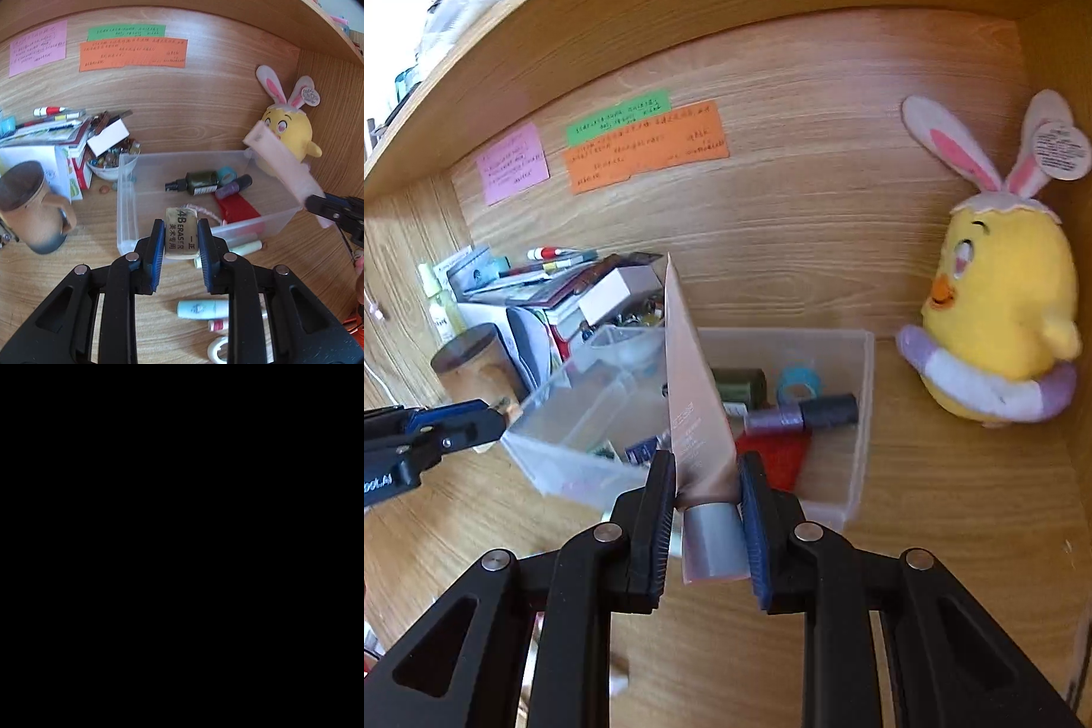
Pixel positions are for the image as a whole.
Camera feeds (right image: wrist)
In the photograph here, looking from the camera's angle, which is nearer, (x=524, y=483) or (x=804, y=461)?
(x=804, y=461)

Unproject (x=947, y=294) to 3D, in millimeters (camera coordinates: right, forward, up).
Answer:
(163, 233, 52)

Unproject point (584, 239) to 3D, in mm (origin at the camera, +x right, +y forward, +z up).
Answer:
(-187, 440, 168)

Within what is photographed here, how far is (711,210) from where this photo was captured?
37.2cm

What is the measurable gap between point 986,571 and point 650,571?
22.1 cm

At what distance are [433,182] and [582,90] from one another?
32.4 centimetres

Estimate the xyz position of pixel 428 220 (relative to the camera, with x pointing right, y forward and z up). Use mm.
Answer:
(-473, 406, 236)

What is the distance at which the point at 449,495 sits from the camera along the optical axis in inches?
11.60

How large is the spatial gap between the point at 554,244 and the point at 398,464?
429 mm

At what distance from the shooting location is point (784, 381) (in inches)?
12.03

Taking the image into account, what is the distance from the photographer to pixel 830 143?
0.959 ft

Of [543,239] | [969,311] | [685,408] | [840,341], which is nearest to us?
[685,408]

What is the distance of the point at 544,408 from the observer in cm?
28.7

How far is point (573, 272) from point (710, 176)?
0.613ft

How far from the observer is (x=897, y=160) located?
27.9cm

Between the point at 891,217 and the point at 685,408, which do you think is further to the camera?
the point at 891,217

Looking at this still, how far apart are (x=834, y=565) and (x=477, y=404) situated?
22.3 centimetres

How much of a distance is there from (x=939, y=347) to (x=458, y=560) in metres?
0.427

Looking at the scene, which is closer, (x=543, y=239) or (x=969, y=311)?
(x=969, y=311)

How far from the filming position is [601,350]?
35.7 centimetres

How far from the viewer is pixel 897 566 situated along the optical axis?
0.212 ft

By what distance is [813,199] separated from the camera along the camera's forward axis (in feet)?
1.085

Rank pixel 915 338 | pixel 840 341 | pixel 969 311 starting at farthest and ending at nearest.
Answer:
pixel 840 341
pixel 915 338
pixel 969 311
